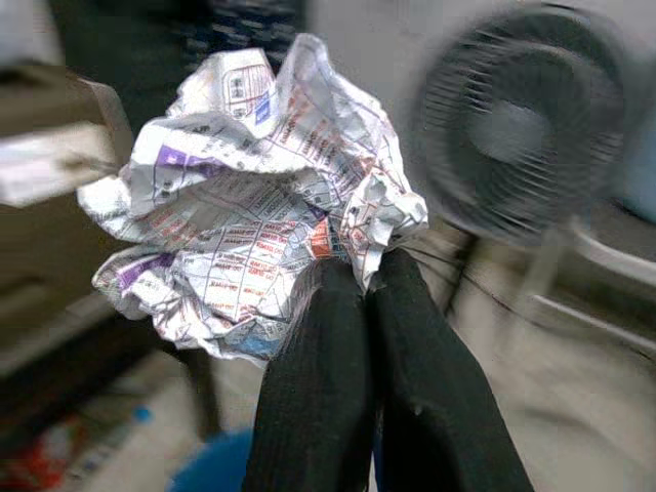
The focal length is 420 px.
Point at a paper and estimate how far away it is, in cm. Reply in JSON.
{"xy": [270, 176], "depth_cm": 10.5}
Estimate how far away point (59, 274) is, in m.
0.40
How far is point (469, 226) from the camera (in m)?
0.49
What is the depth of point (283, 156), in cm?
10.2
